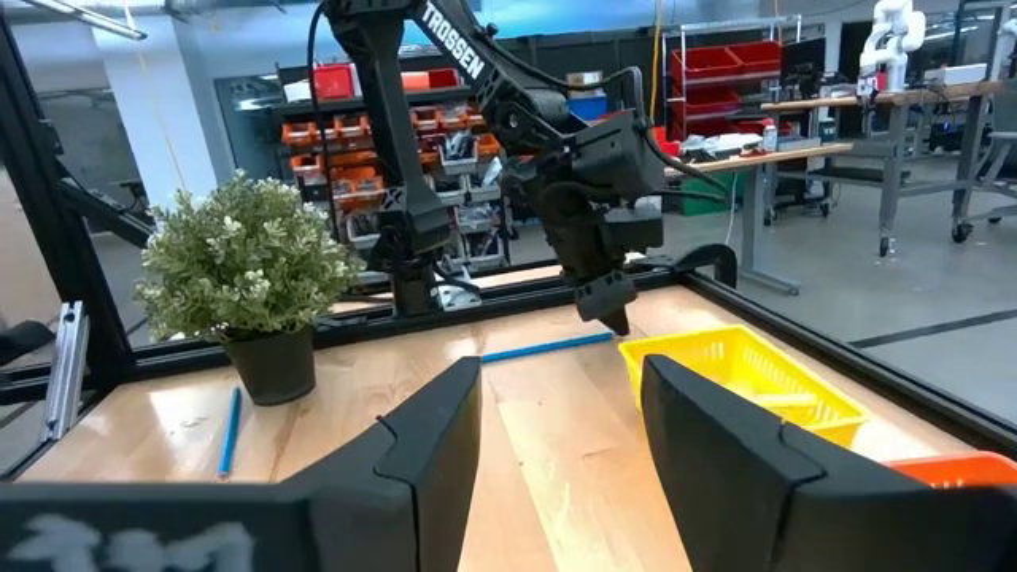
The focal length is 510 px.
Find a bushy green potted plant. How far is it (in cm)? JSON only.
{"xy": [248, 267], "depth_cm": 44.9}
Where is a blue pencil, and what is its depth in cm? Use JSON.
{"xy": [583, 340], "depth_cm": 57.6}
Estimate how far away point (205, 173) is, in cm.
460.8
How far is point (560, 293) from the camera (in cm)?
69.3
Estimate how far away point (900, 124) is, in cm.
306.5
